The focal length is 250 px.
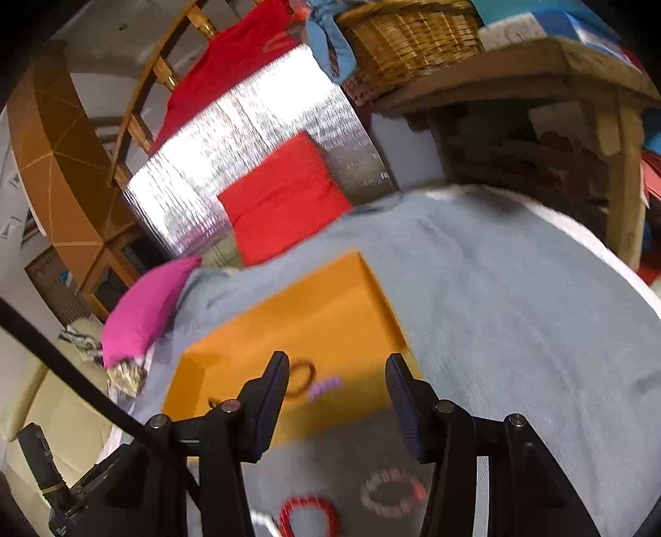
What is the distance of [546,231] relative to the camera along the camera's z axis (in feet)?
0.842

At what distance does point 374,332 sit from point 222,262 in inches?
37.76

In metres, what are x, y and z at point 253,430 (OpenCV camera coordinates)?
(-0.025, 0.043, 0.068)

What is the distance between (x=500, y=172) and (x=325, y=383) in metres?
0.785

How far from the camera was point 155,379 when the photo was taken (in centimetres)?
53.2

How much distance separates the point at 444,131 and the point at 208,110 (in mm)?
876

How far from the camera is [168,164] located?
2.494 feet

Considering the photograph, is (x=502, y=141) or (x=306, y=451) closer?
(x=306, y=451)

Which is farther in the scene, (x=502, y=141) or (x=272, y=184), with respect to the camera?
(x=272, y=184)

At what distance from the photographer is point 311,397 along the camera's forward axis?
265 millimetres

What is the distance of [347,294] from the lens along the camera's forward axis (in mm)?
377

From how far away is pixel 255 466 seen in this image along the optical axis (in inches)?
8.86

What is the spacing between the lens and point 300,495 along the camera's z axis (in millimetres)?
180

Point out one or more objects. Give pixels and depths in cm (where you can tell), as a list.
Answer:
- grey cloth (517, 310): 21.1 cm
- red bracelet (308, 516)

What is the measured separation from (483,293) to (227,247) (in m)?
1.014

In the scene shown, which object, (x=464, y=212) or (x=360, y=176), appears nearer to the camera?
(x=464, y=212)

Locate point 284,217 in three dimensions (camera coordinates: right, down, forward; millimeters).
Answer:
(-157, -232, 760)

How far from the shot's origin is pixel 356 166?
0.855m
